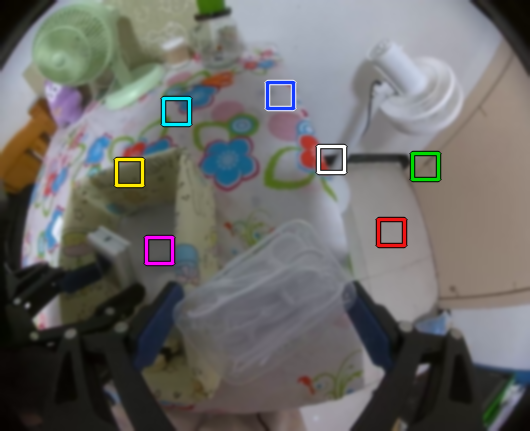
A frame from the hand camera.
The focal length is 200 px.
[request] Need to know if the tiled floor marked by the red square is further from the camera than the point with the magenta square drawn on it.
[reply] yes
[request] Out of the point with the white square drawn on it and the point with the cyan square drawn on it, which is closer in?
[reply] The closer one is the point with the cyan square drawn on it.
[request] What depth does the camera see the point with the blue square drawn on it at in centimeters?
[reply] It's about 29.5 centimetres away.
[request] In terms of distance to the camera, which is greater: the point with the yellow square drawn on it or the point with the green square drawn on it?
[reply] The point with the green square drawn on it is the farther one.
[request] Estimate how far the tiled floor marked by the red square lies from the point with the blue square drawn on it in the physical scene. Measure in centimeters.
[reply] That's roughly 97.7 centimetres.
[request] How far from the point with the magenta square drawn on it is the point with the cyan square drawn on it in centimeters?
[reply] It's about 24.6 centimetres.
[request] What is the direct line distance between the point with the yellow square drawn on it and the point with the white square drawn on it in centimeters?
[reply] The distance is about 101.1 centimetres.
